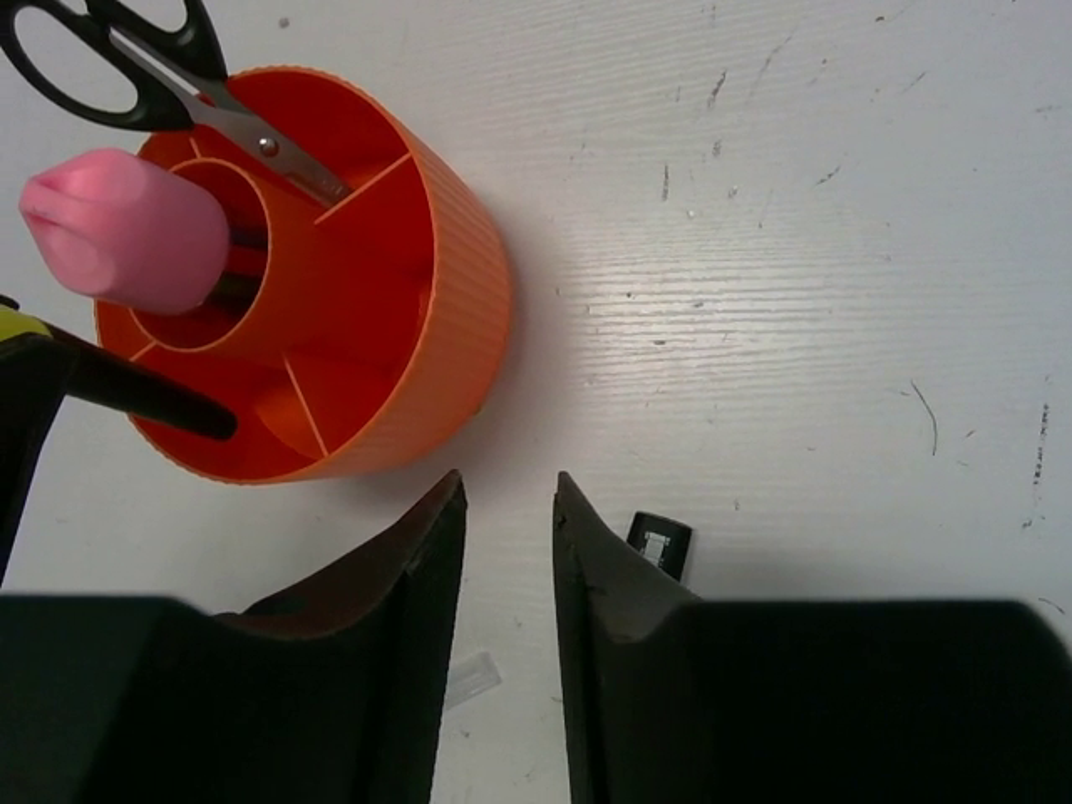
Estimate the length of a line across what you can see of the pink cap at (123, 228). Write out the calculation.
Real size ≈ 3.9 cm
Endpoints: (94, 297), (151, 164)
Apparent size = √((151 - 94)² + (297 - 164)²) = 145 px
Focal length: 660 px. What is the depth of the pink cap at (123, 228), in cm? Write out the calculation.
Distance = focal length × real size / apparent size = 660 × 3.9 / 145 = 17.8 cm
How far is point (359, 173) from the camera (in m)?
0.290
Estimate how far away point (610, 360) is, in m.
0.284
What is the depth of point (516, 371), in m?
0.297
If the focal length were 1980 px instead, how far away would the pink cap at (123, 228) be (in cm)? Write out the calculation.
Distance = focal length × real size / apparent size = 1980 × 3.9 / 145 = 53.3 cm
